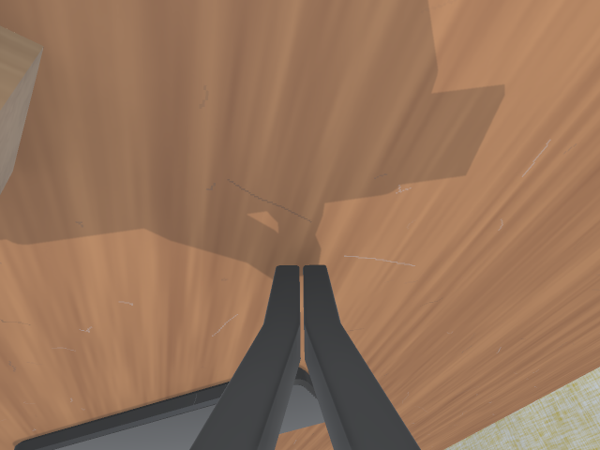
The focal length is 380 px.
The distance from the camera to the phone at column 170, row 422 is 179 millimetres.
Taking depth into account, point column 480, row 277 and the phone at column 170, row 422 are 151 millimetres apart.
The distance from the camera to point column 544, row 352 is 212 millimetres.
The camera is separated from point column 480, row 277 by 140 millimetres.
The difference in camera distance, point column 412, row 340 minus point column 523, row 253, is 41 millimetres.
